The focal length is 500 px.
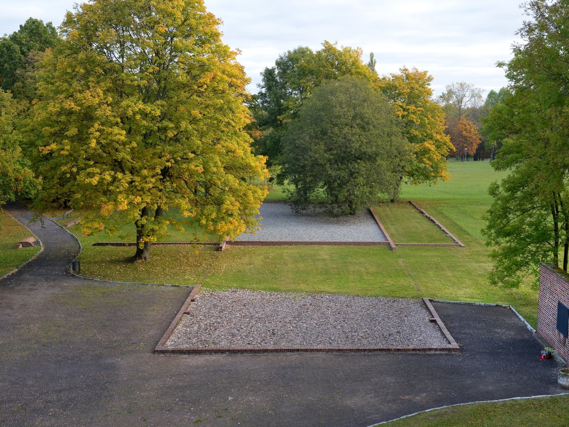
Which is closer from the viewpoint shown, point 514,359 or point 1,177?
point 514,359

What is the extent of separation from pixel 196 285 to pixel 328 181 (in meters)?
15.7

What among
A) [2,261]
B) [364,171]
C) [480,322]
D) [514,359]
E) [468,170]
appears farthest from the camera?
[468,170]

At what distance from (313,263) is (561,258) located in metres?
11.3

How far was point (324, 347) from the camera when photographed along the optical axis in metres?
13.9

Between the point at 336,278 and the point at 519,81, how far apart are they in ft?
34.9

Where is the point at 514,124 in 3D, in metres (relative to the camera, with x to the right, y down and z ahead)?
(8.16, -3.16, 17.54)

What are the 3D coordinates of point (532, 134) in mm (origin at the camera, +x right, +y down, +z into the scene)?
(8481, -2711, 16923)

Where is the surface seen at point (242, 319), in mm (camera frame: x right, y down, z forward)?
(-1373, 3433, 16235)

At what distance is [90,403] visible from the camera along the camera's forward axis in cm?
1096

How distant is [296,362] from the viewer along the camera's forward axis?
13.1 m

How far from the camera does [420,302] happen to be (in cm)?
1826

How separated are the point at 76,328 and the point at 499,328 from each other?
1295 cm

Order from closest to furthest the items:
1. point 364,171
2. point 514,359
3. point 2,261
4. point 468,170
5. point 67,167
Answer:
point 514,359 → point 67,167 → point 2,261 → point 364,171 → point 468,170

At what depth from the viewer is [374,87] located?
3961cm

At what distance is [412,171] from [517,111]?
23108 millimetres

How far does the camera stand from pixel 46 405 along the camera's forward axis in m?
10.8

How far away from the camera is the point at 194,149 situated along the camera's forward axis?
20.8m

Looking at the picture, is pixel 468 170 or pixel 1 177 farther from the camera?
pixel 468 170

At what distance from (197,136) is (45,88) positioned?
6.49 metres

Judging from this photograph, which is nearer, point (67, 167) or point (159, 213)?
point (67, 167)

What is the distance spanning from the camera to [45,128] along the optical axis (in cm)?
1955

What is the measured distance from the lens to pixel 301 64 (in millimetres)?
39543
